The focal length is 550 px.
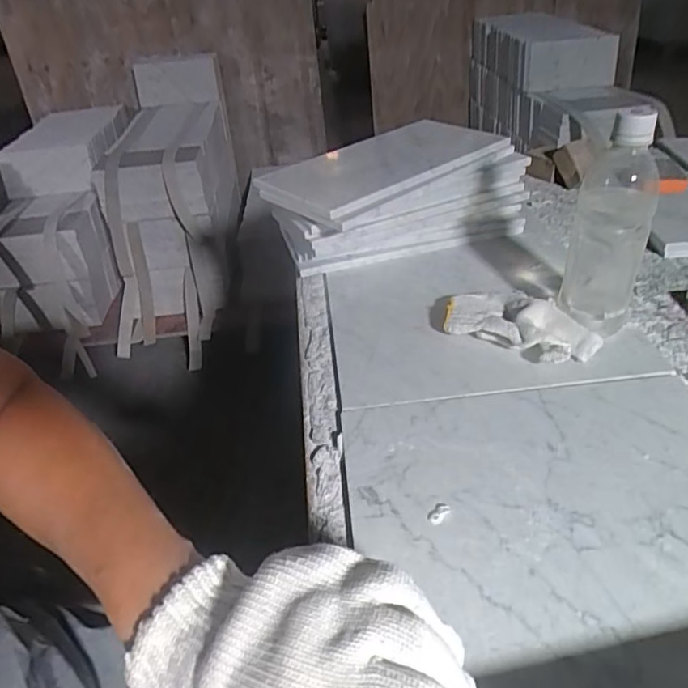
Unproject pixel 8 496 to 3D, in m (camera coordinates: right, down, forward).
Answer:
(-0.193, 0.088, 0.314)

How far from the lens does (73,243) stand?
171.9 cm

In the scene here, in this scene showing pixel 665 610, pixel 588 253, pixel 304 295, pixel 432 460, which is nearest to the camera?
pixel 665 610

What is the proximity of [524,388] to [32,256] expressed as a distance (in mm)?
1702

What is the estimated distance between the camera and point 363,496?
1.364 feet

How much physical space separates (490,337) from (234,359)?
1.33m

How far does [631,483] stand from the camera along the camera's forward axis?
40.5 cm

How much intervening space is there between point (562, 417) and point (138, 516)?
0.34 m

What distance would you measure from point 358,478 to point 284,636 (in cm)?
22.0

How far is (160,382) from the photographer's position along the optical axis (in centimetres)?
183.4

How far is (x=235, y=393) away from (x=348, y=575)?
5.317 ft

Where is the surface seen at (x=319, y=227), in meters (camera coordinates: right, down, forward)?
(-0.028, -0.133, 0.623)

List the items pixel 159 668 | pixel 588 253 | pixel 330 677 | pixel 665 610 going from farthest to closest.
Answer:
pixel 588 253 > pixel 665 610 > pixel 159 668 > pixel 330 677

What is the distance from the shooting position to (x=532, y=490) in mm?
406

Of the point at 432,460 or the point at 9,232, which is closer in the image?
the point at 432,460

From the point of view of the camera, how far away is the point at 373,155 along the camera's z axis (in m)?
0.70

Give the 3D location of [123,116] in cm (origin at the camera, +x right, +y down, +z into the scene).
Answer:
(-96.8, -99.6, 239.7)

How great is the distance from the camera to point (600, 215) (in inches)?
19.11

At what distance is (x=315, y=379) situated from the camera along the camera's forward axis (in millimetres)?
551

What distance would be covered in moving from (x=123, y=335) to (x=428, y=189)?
133.1cm

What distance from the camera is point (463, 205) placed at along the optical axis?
0.71m

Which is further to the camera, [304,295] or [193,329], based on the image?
[193,329]

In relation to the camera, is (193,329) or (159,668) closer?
(159,668)
